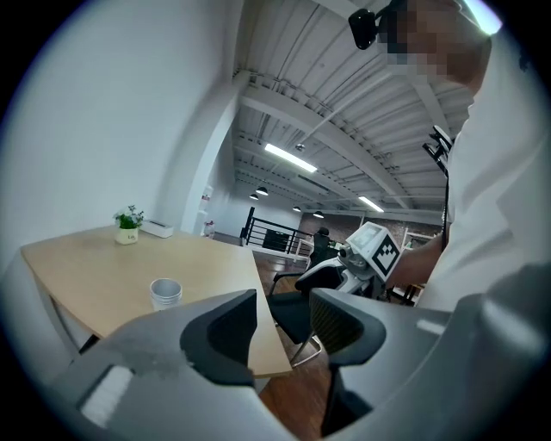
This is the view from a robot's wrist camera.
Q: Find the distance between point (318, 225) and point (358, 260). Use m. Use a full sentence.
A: The distance from point (318, 225) to point (358, 260) is 5.21 m.
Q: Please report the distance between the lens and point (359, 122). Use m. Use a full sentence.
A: From where the picture was taken, point (359, 122) is about 1.58 m away.
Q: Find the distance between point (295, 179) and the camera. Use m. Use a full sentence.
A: The estimated depth of point (295, 179) from the camera is 4.44 m.
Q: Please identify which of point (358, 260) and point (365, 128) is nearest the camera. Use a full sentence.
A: Out of point (358, 260) and point (365, 128), closest to the camera is point (358, 260).
